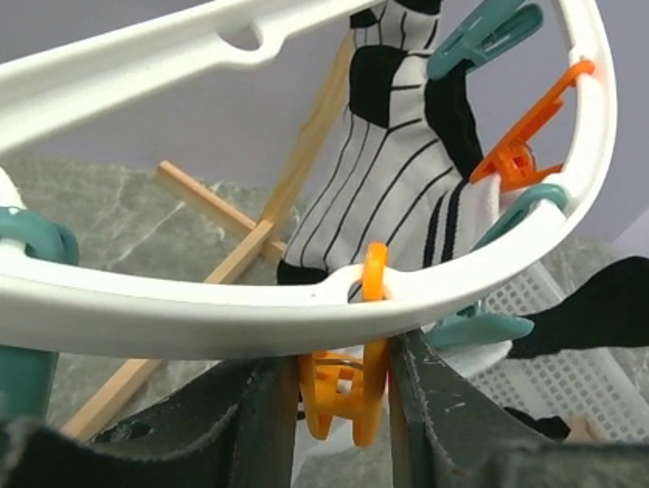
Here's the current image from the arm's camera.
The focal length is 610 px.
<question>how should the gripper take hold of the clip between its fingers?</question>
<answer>squeeze its two handle ends together gently so it opens, without pulling hard on the white ring.</answer>
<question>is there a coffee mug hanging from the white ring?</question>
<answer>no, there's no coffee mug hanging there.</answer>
<question>How far is the spot at (x=575, y=191) from me, looking through this camera? Give it in centimeters. Tell me briefly.</question>
<answer>I'd say 16.5 cm.</answer>
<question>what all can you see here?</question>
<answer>a white hanging ring with orange and teal clips, black and white striped socks, a white perforated basket, some wooden bars and a grey marbled floor.</answer>
<question>Is the orange clip seen at (x=343, y=403) further back in the scene than the spot at (x=610, y=300)? Reply YES or NO.</question>
<answer>NO</answer>
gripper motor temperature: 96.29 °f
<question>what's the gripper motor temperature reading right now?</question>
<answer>96.29 °f</answer>
